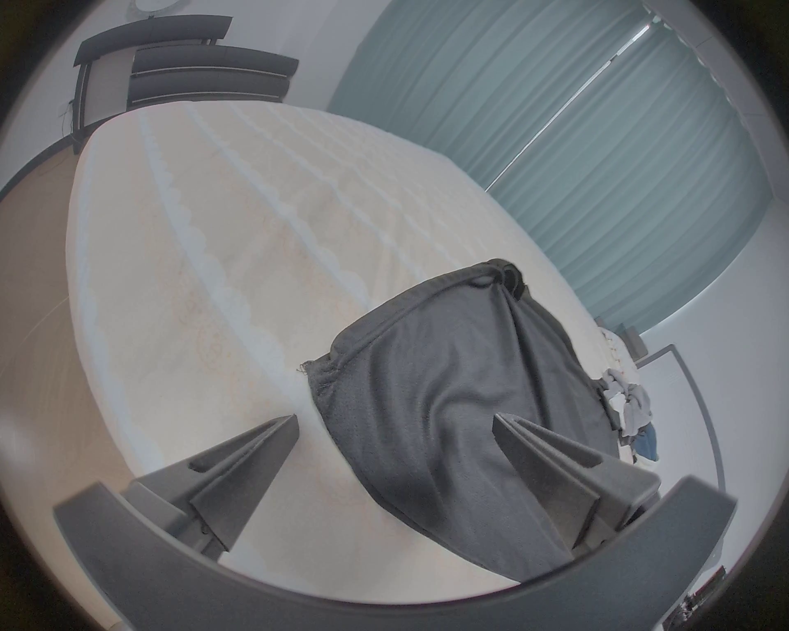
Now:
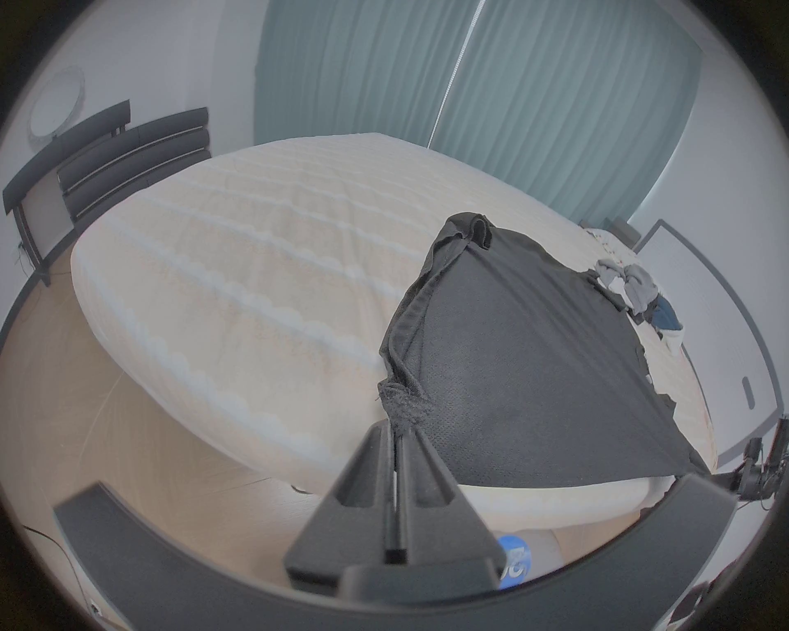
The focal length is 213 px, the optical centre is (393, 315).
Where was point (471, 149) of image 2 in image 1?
[524, 210]
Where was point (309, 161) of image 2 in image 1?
[374, 151]
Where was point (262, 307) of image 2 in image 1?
[235, 317]
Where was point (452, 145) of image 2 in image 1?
[509, 199]
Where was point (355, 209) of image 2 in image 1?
[405, 225]
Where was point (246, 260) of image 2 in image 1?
[247, 233]
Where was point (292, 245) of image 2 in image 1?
[315, 238]
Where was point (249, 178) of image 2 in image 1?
[303, 139]
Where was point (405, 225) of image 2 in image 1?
[454, 269]
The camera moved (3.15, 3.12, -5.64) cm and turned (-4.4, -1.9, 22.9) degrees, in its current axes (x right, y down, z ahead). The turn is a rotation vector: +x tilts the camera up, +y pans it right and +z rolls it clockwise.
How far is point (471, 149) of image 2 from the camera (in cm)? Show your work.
In image 1: (524, 210)
Lens distortion: too large to triangulate
Depth by eye ≈ 117.3 cm
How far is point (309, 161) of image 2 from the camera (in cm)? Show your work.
In image 1: (374, 151)
Lens distortion: too large to triangulate
Depth by eye ≈ 40.2 cm
